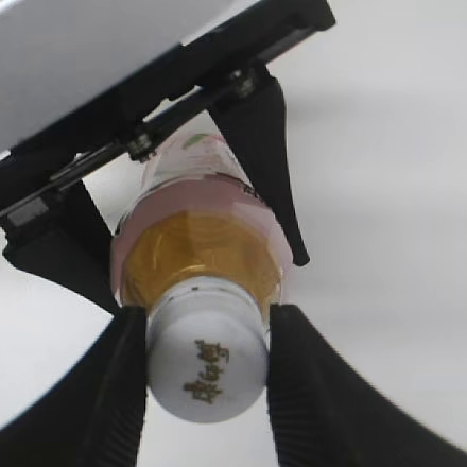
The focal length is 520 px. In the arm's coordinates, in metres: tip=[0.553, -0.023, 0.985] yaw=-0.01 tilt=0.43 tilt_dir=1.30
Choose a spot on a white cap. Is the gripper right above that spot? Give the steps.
White cap: at (207, 364)
Where the gripper would land: (209, 345)
Offset right in the image ≈ -0.002 m
Offset up in the image ≈ -0.002 m
Image right, in the arm's axes = (cos(yaw), sin(yaw)) = (cos(-0.01), sin(-0.01)) = (1.000, -0.010)
Image up, in the arm's axes = (-sin(yaw), cos(yaw)) = (0.010, 1.000)
Move = offset right · image right + offset up · image up = -0.002 · (1.000, -0.010) + (-0.002) · (0.010, 1.000) = (-0.002, -0.002) m
New position = tip + move = (0.553, -0.023) + (-0.002, -0.002) = (0.551, -0.025) m
Length of the move = √((-0.002)² + (-0.002)²) = 0.003 m
Lined up (within 0.02 m)? 0.003 < 0.02, so yes
